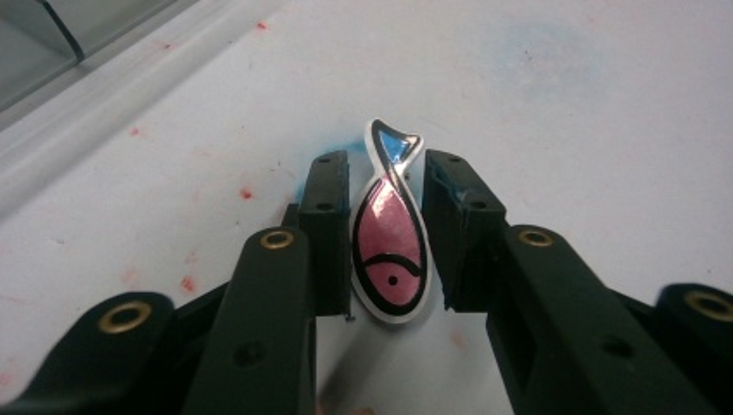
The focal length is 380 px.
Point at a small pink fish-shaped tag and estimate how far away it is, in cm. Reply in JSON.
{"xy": [389, 253], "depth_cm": 9.2}
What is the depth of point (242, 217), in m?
0.107
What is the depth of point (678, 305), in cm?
6.2
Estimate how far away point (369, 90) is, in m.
0.133
